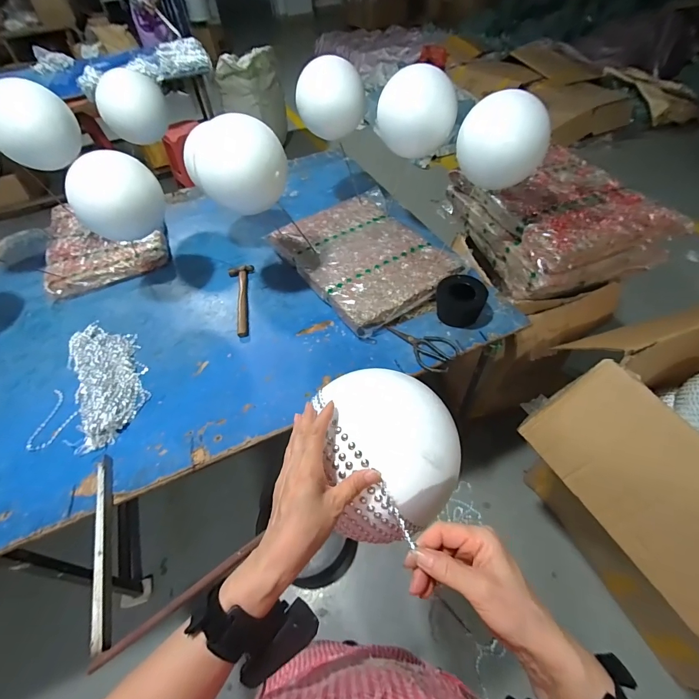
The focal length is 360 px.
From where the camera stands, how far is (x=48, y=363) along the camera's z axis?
3.055 ft

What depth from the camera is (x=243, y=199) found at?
2.586ft

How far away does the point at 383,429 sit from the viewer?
0.37 meters

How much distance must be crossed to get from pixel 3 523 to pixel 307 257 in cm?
87.8

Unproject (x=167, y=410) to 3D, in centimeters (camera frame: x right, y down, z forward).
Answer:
(-41.1, 13.7, 81.5)

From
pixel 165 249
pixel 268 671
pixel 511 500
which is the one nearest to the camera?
pixel 268 671

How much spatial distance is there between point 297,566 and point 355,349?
60.9 cm

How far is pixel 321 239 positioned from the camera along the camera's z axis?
1.10 meters

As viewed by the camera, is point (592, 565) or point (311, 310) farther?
point (592, 565)

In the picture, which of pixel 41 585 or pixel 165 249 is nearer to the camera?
pixel 165 249

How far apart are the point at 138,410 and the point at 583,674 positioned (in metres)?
0.86

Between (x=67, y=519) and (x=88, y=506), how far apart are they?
3.7 centimetres

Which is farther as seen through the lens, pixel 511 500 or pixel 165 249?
pixel 511 500

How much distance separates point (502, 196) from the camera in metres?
1.05

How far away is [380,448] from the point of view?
0.36 metres

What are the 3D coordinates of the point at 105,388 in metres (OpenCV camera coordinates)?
(-0.565, 0.090, 0.833)

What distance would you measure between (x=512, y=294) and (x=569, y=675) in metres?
0.90

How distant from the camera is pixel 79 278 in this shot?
43.22 inches

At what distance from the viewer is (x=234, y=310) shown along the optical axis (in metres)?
1.01

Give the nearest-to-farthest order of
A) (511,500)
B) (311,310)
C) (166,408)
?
(166,408), (311,310), (511,500)

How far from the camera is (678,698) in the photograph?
1.01 metres

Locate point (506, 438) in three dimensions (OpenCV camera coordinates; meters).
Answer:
(0.601, 0.340, 1.391)

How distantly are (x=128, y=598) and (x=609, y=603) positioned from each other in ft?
5.01
